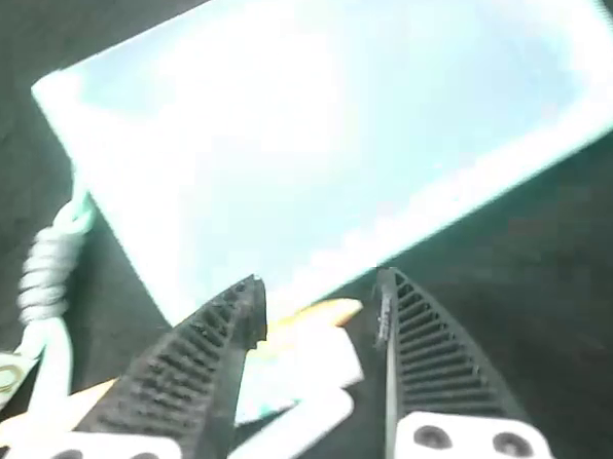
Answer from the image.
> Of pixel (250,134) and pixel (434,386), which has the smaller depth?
pixel (434,386)
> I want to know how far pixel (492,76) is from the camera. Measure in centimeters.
20.6
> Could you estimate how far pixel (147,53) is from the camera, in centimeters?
20.1
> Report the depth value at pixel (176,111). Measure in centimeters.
19.5
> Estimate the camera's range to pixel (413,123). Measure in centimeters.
20.2
